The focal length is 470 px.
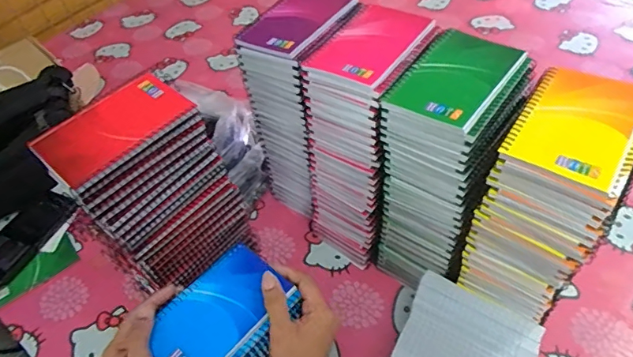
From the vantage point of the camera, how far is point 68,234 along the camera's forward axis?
28.26 inches

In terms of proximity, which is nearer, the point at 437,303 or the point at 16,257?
the point at 437,303

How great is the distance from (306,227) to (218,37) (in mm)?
541

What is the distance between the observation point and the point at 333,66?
46.2 cm

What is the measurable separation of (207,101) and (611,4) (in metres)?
0.873

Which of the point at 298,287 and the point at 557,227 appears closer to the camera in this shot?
the point at 557,227

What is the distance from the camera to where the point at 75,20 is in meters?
1.218

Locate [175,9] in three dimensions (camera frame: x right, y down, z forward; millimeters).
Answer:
(-342, -411, 1152)

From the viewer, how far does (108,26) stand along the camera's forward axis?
3.774 ft

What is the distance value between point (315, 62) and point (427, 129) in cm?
13.5

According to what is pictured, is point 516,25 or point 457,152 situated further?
point 516,25

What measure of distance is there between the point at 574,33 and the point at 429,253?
26.57 inches

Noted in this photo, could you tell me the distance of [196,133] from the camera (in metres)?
0.467

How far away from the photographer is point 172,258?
530 millimetres

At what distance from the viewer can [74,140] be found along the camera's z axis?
434 millimetres

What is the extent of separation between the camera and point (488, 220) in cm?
43.0

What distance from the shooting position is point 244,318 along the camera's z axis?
0.438m

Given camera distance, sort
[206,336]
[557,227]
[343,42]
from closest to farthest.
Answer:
[557,227] → [206,336] → [343,42]

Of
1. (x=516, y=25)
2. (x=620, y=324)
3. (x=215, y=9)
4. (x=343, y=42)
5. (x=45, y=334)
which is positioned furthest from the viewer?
(x=215, y=9)

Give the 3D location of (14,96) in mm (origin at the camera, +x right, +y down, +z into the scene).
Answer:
(-445, -121, 701)

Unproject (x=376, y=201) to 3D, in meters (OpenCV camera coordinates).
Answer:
(0.069, 0.027, 0.549)

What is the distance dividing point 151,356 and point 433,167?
12.09 inches

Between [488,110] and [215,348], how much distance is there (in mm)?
321
